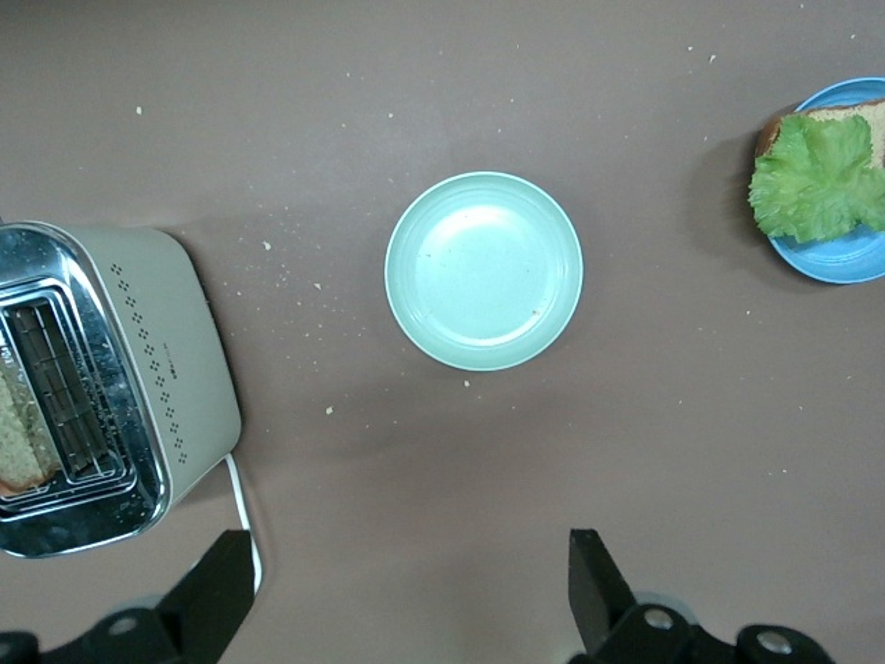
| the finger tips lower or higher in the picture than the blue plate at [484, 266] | Lower |
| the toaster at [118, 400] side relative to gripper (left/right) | Left |
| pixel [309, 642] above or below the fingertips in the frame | Below |
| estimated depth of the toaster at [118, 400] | 389 mm |
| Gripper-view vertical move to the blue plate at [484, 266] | Up |
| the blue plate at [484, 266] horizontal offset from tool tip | Right 48 mm |
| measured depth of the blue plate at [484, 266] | 554 mm |
